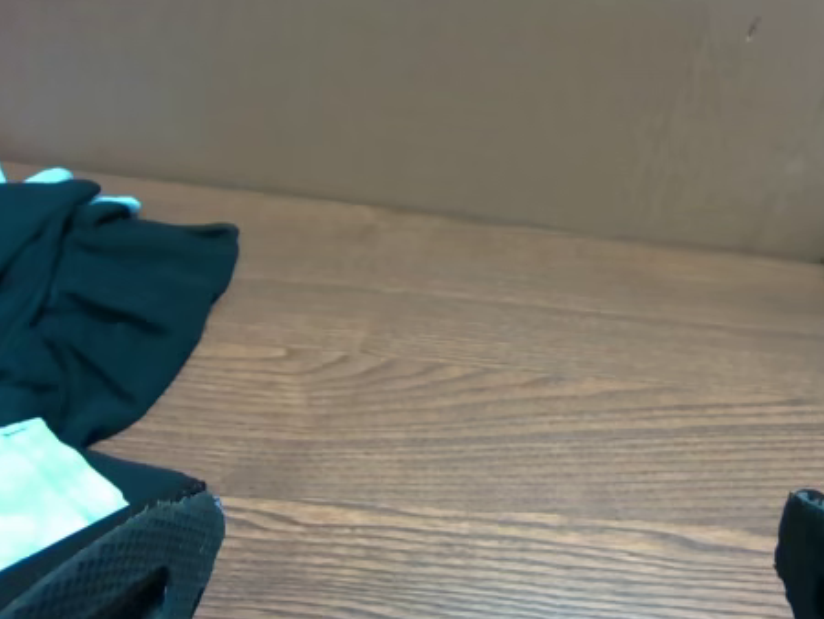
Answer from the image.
Operator: Which way should the end effector shift to line up with the cloth near [19, 493], left or right?
Robot: left
Operator: if the hand moves 20 cm straight ahead, does it still fall short of the cloth near [19, 493]
(Y/N)
Robot: N
